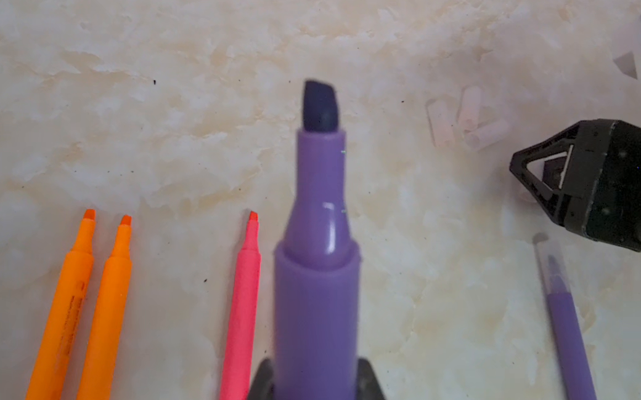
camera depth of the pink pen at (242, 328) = 24.6 centimeters
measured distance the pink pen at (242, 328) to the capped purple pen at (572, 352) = 21.6 centimeters
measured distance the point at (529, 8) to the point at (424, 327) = 35.5 centimeters
